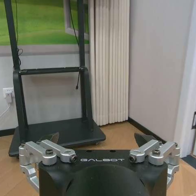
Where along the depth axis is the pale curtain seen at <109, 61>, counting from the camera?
1418 millimeters.
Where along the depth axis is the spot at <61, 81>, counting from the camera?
1447 millimeters.
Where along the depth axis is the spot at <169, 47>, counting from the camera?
1089 millimeters.
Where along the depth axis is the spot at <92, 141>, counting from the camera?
1177 millimeters.
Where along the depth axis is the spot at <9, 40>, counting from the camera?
1205 millimeters.
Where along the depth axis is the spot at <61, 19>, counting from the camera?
1300 millimeters.
